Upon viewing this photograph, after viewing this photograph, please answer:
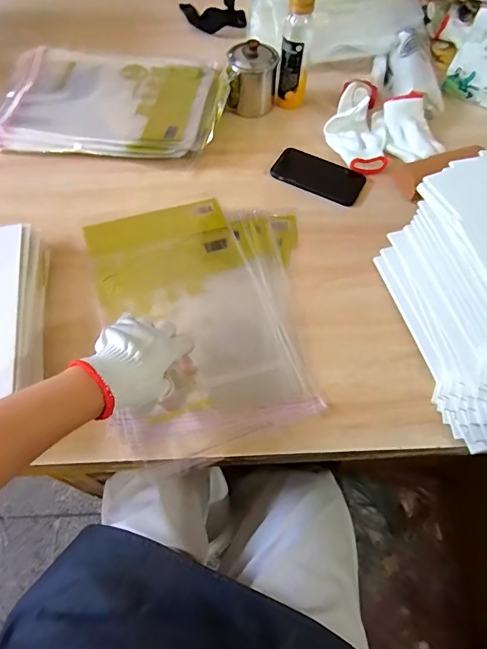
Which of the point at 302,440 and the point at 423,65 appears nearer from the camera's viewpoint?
the point at 302,440

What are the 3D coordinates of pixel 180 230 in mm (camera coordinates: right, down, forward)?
(-97, -143, 656)

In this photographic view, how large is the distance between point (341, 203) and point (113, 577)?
61.2cm

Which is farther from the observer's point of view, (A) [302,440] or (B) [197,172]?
(B) [197,172]

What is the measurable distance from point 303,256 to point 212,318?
0.553 ft

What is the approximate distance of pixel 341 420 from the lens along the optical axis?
518 millimetres

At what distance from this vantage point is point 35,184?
0.68 meters

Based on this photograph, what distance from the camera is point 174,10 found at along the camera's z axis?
943 mm

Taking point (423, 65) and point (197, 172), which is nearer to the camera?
point (197, 172)

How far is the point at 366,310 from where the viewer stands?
592 millimetres

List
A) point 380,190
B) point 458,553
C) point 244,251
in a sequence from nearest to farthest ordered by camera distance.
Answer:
point 244,251, point 380,190, point 458,553

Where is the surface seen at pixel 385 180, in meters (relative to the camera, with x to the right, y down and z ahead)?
(0.235, -0.239, 0.710)

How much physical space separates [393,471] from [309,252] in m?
0.76

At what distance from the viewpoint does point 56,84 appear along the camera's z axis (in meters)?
0.76

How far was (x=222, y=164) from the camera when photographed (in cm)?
71.6

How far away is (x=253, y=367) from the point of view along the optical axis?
1.834 ft

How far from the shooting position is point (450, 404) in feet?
1.64

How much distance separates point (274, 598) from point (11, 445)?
352mm

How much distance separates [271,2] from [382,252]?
1.896 ft

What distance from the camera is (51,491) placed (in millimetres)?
1189

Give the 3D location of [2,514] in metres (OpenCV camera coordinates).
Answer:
(-0.653, 0.514, 1.159)

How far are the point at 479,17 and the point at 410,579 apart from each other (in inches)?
48.15

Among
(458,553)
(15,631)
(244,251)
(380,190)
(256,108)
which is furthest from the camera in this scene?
(458,553)
